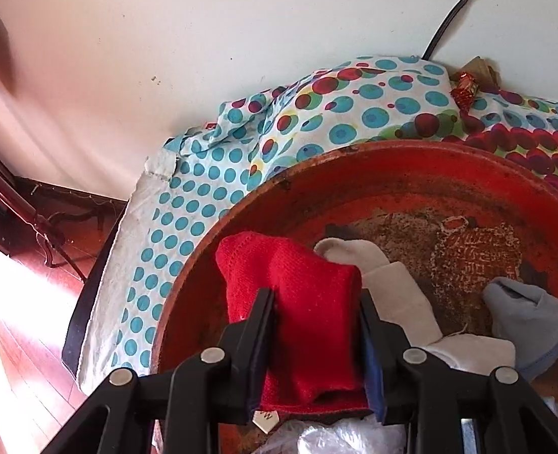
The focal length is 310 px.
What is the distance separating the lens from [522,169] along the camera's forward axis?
0.174m

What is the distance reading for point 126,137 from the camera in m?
0.680

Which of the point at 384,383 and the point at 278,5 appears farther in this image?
the point at 278,5

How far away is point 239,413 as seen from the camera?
0.219 feet

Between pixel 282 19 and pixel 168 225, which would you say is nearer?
pixel 282 19

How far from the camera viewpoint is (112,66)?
477 millimetres

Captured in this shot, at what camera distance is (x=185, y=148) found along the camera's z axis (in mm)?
510

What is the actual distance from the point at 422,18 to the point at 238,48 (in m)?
0.248

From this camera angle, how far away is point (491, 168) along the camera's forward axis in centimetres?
18.9

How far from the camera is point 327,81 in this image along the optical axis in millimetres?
299

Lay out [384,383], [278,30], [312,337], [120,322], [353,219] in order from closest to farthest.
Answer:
[384,383] < [312,337] < [353,219] < [278,30] < [120,322]

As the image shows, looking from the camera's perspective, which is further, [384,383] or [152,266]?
[152,266]

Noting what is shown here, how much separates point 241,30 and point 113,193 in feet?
3.025

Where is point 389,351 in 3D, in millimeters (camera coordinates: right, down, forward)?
(30, 35, 77)

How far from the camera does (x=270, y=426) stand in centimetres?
14.6

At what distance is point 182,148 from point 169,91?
11.2 cm

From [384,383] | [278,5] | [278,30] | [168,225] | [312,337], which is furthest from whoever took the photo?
[168,225]

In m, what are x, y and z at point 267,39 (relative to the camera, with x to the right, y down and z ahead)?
(-0.020, -0.244, 0.354)

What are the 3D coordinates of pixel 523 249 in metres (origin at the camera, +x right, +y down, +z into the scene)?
(0.184, 0.019, 0.181)

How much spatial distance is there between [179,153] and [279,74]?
0.226 metres

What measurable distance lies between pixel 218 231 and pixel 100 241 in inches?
46.83

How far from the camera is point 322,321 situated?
0.098 m

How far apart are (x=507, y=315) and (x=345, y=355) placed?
0.115m
